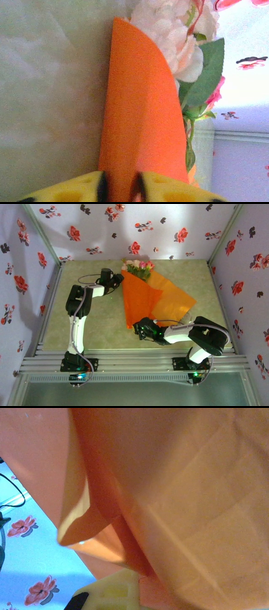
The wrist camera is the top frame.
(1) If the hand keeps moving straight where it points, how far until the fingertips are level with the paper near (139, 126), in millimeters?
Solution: About 14 millimeters
